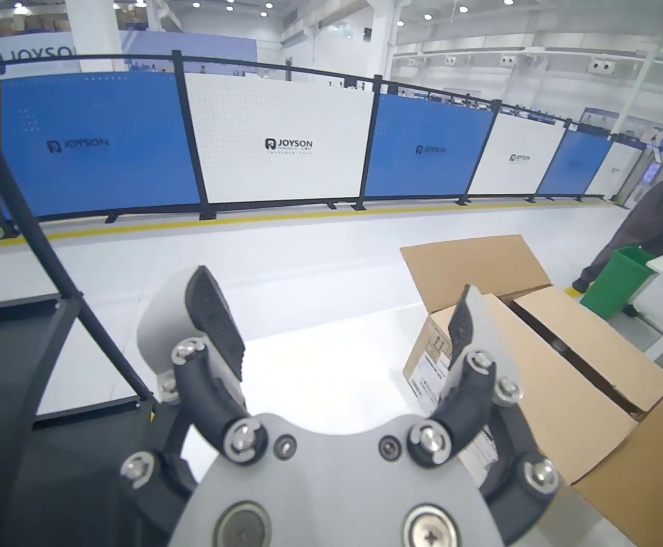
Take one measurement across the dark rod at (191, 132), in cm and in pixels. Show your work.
Actual span ≈ 118.7 cm
Endpoints: (177, 50), (207, 219)
Apparent span = √((207 - 177)² + (219 - 50)²) = 172 px
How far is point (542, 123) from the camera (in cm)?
268.5
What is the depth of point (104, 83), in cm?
143.5
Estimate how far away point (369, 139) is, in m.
2.25
